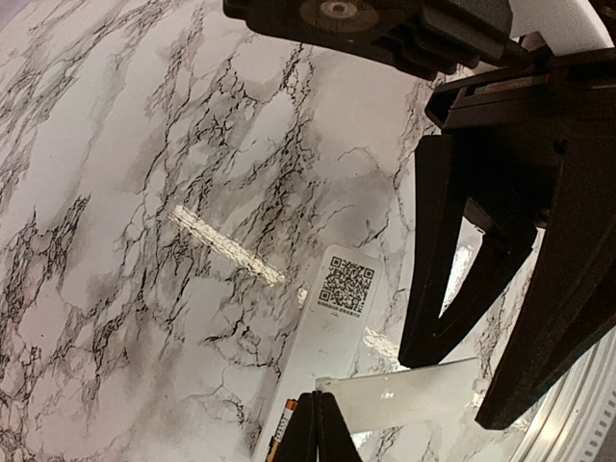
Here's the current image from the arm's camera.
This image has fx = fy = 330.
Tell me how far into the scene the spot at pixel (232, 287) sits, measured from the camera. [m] approximately 0.195 m
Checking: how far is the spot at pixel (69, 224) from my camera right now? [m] approximately 0.191 m
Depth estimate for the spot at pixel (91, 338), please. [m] approximately 0.179 m
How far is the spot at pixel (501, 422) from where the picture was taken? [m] approximately 0.062 m
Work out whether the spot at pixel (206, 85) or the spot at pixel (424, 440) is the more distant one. the spot at pixel (206, 85)
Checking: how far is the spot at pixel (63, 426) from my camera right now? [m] approximately 0.163 m
